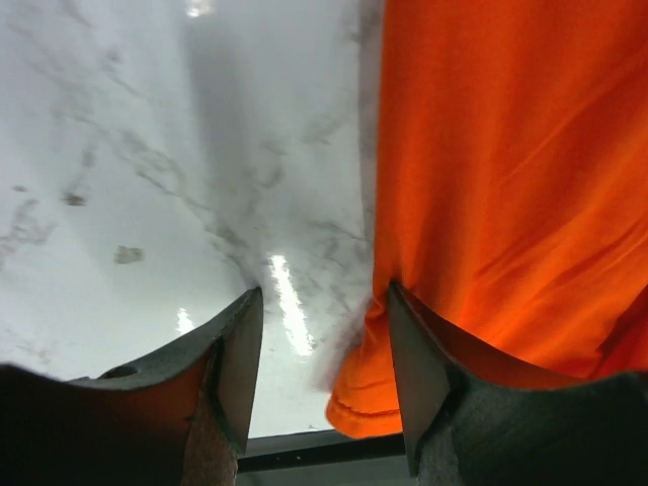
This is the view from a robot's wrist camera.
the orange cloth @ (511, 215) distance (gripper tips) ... 3 inches
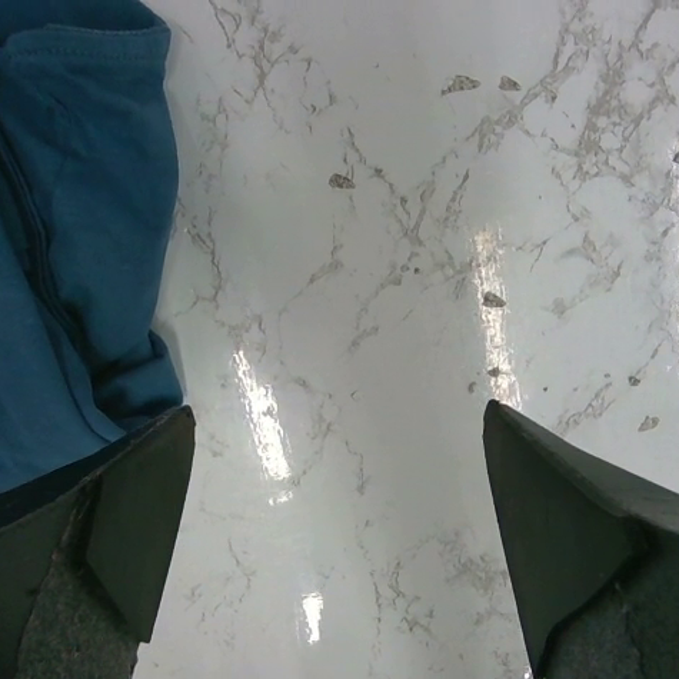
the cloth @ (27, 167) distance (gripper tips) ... 6 inches
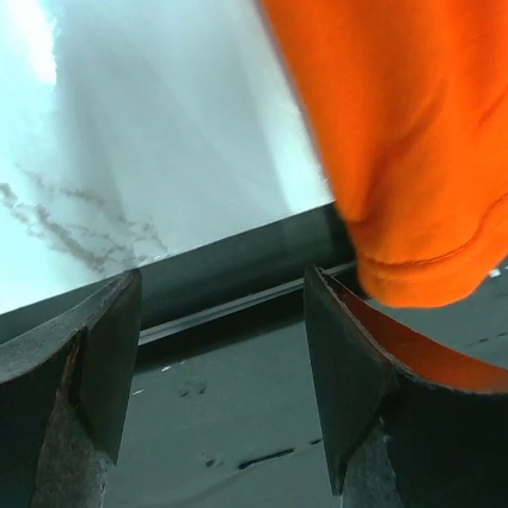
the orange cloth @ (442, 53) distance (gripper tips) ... 4 inches
